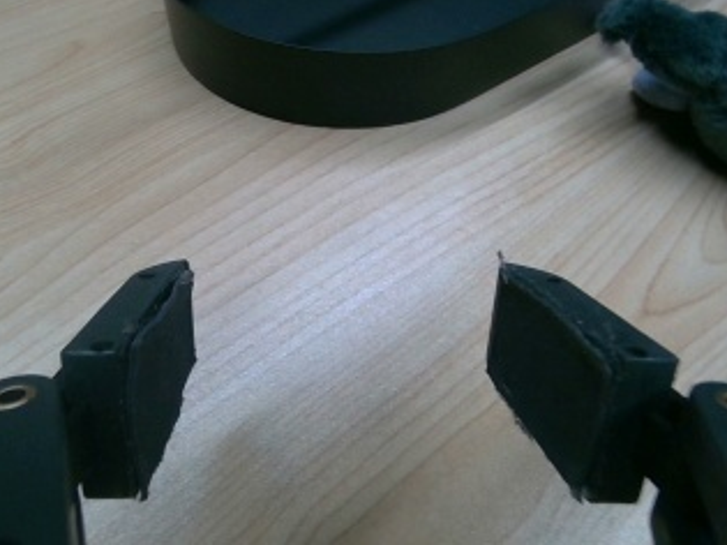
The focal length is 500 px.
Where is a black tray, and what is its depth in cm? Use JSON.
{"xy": [338, 58], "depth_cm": 16.2}
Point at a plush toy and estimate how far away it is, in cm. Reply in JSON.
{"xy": [711, 77], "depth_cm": 15.2}
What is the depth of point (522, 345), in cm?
8.7
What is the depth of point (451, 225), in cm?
15.8
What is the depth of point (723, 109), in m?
0.15
